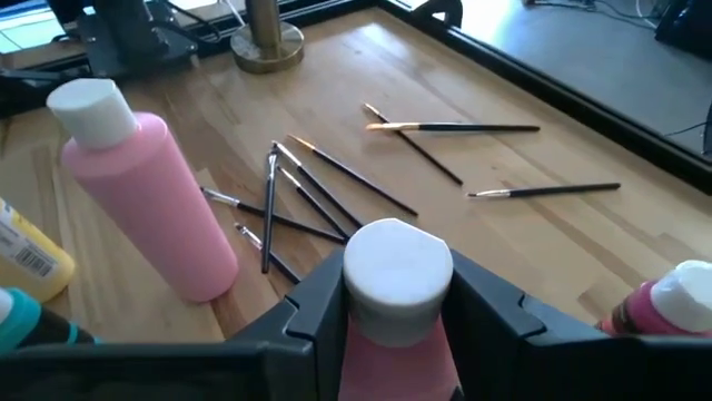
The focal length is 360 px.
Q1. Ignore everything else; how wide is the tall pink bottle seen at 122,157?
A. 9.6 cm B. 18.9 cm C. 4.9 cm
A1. C. 4.9 cm

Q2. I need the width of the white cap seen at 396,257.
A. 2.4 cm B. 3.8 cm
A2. A. 2.4 cm

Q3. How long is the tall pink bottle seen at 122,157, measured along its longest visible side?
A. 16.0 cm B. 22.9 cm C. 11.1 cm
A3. A. 16.0 cm

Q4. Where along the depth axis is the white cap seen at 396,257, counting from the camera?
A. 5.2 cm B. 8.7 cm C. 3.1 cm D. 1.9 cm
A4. B. 8.7 cm

